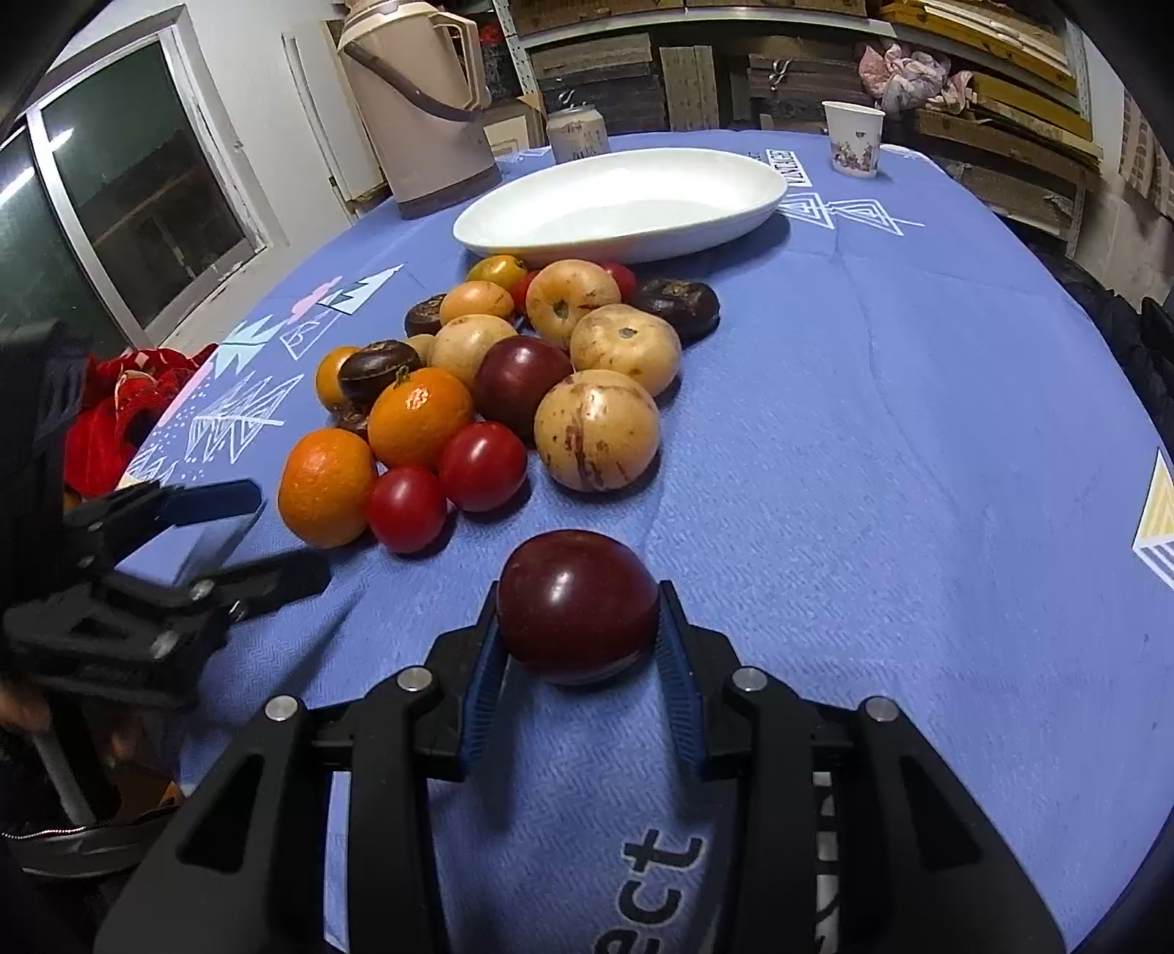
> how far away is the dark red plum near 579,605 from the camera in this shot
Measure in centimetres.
9.3 cm
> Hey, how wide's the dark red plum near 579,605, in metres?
0.037 m
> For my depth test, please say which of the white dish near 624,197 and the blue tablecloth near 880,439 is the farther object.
The white dish
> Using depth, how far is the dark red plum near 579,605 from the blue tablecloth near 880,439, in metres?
0.133 m
